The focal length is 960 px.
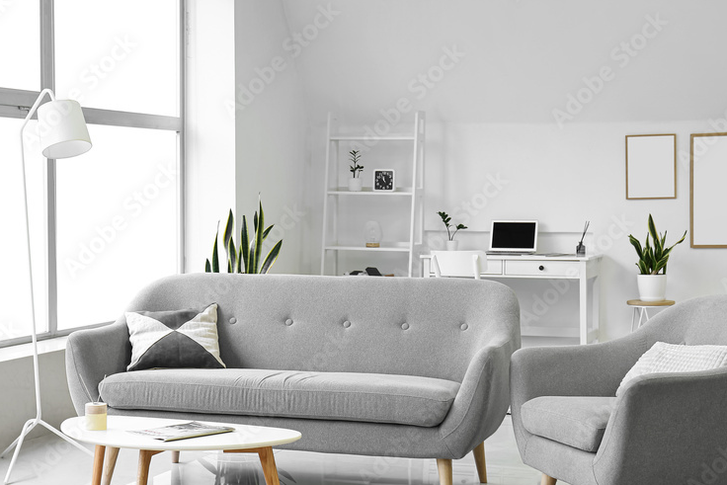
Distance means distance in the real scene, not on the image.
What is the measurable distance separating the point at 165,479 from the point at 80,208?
2050mm

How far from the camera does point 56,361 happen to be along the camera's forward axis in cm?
476

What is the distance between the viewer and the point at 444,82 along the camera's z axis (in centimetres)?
696

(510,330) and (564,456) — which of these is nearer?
(564,456)

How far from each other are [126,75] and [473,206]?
109 inches

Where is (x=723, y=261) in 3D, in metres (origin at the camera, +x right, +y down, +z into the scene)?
(2.50, 0.13, 6.73)

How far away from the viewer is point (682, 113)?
22.1ft

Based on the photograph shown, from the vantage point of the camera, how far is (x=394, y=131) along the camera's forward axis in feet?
24.1

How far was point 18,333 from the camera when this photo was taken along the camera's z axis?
4855 millimetres

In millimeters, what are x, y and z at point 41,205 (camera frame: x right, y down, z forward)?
(-1692, -192, 5009)

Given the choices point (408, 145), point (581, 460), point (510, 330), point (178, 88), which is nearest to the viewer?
point (581, 460)

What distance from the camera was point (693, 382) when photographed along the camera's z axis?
2887 mm

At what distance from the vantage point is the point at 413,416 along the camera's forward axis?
3.37 meters

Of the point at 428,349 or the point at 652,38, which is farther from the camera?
the point at 652,38

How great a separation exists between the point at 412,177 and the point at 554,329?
155 cm

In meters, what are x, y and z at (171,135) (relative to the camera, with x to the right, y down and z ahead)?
(-1.24, -0.69, 6.16)

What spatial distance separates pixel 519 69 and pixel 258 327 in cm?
343

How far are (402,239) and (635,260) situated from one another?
1715 mm

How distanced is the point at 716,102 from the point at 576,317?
1772mm

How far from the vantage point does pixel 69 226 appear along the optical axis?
5236mm

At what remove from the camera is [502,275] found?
656 cm

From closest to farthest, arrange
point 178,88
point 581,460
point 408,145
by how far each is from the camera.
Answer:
point 581,460 < point 178,88 < point 408,145

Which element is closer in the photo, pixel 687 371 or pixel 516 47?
pixel 687 371
